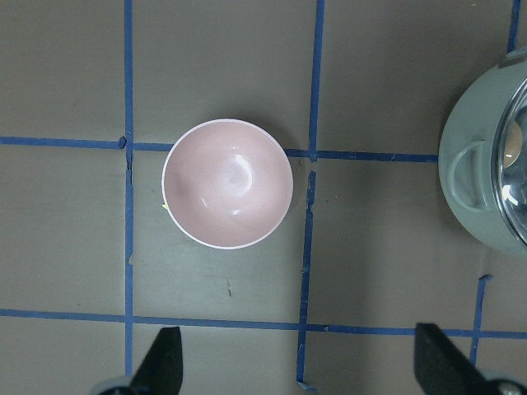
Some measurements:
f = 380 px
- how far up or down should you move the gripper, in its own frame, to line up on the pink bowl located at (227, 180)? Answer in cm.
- up: 4.5 cm
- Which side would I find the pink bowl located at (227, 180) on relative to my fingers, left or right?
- left
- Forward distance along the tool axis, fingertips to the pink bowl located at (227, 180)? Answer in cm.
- 34.1 cm
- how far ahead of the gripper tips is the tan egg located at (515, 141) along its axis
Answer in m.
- 0.285 m
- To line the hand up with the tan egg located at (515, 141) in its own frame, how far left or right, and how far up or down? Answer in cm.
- right: 27.3 cm and up: 9.3 cm
